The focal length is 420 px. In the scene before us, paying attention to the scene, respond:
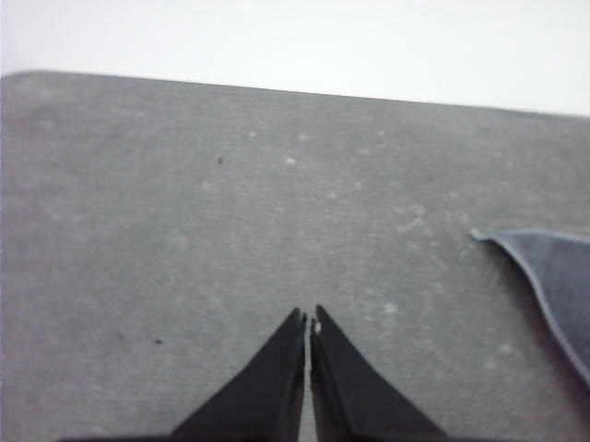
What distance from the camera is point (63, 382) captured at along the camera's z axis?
222 mm

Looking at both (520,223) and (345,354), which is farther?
(520,223)

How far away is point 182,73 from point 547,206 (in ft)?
1.803

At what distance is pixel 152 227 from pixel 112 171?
10.9cm

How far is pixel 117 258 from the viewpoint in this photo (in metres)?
0.309

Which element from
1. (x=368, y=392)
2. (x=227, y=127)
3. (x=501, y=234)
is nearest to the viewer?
(x=368, y=392)

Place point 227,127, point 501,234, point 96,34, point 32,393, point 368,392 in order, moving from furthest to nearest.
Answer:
1. point 96,34
2. point 227,127
3. point 501,234
4. point 32,393
5. point 368,392

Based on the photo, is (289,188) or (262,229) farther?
(289,188)

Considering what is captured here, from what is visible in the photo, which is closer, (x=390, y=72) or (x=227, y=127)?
(x=227, y=127)

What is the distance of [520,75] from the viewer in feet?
2.270

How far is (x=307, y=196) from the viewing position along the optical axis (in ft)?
1.358

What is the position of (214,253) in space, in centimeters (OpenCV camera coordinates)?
(-7.2, 2.6, 32.6)

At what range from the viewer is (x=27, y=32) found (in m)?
0.624

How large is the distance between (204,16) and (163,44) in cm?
7.8

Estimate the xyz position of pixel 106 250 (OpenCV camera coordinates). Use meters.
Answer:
(-0.150, 0.022, 0.315)

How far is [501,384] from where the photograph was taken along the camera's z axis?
9.92 inches

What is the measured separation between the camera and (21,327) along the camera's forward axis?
0.817ft

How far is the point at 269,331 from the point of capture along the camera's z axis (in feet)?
0.876

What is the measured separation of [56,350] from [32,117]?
37.6cm

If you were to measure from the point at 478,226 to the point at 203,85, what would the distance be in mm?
487

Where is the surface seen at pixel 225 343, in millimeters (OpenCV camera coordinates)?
(-50, 75, 255)

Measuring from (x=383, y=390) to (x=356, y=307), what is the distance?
8.44 inches

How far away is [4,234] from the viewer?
0.317 metres
